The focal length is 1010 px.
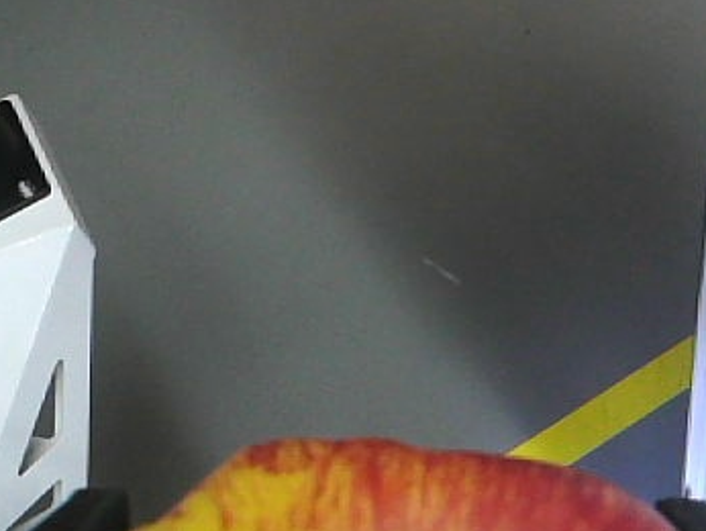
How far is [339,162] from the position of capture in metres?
1.537

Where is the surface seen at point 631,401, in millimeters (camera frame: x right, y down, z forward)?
(332, 162, 1178)

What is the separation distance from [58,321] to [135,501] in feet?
2.467

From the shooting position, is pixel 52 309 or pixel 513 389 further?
pixel 513 389

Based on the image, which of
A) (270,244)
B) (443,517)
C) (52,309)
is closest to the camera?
(443,517)

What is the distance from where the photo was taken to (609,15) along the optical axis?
1.592 metres

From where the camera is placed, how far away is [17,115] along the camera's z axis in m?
0.532

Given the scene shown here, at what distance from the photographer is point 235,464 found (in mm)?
99

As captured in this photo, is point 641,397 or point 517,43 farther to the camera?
point 517,43

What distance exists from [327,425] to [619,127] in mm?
603

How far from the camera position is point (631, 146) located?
55.31 inches

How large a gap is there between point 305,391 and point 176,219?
399mm

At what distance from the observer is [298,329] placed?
1.356 metres

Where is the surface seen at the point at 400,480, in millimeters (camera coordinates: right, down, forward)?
(4, 19, 90)

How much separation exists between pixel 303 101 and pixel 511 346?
609 millimetres

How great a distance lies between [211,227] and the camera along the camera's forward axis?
1514mm

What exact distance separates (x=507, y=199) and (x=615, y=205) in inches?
5.89

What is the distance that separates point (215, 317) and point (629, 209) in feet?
1.916

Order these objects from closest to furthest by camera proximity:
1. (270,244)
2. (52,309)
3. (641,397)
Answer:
1. (52,309)
2. (641,397)
3. (270,244)

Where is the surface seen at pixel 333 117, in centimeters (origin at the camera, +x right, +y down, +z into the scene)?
(-2.9, -23.4, 160.3)

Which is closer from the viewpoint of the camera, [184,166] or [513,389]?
[513,389]

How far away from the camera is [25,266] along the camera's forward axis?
497 mm

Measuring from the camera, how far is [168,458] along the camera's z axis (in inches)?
49.30
